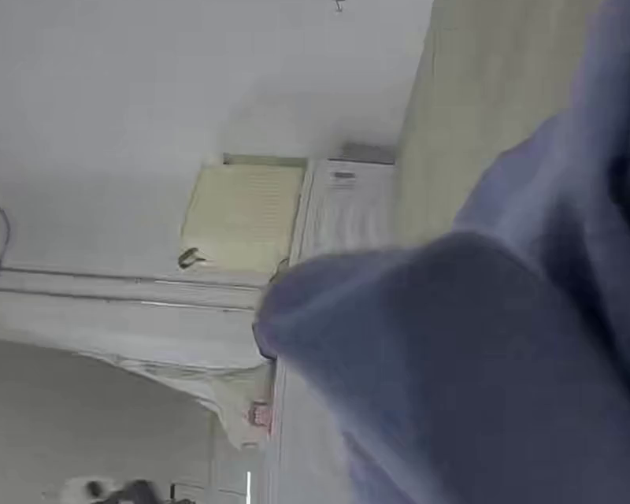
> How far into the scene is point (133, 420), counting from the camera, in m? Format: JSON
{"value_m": 4.56}
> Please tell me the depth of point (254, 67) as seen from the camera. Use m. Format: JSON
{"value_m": 1.46}
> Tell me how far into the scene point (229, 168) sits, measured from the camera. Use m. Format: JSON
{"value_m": 1.86}
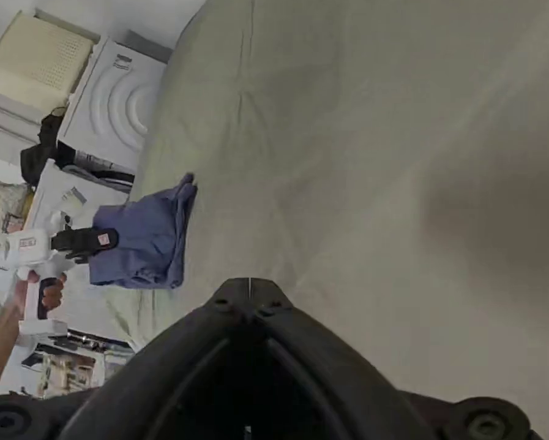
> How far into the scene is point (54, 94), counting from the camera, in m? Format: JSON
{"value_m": 1.28}
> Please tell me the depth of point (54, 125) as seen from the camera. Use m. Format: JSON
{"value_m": 1.36}
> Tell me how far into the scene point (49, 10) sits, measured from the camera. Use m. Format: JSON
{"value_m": 1.25}
